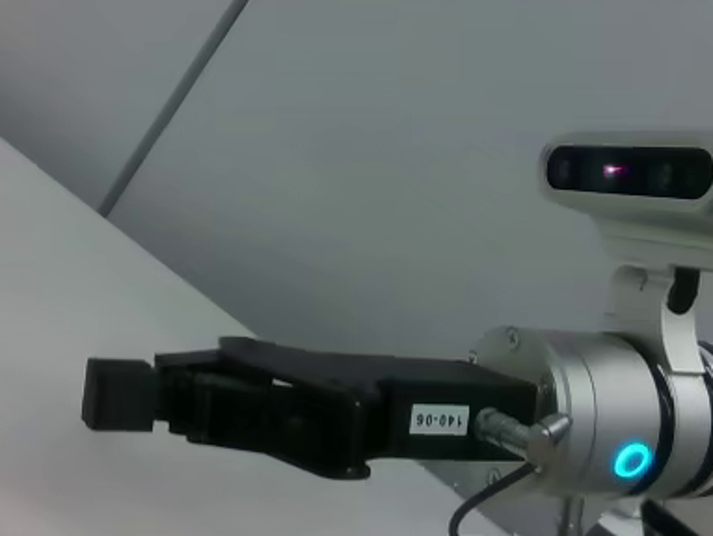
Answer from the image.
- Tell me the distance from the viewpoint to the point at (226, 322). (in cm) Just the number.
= 67.6
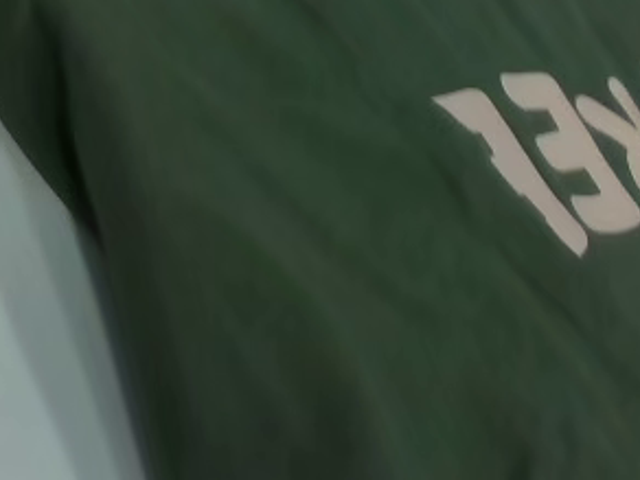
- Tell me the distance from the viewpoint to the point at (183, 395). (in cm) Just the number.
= 21.8
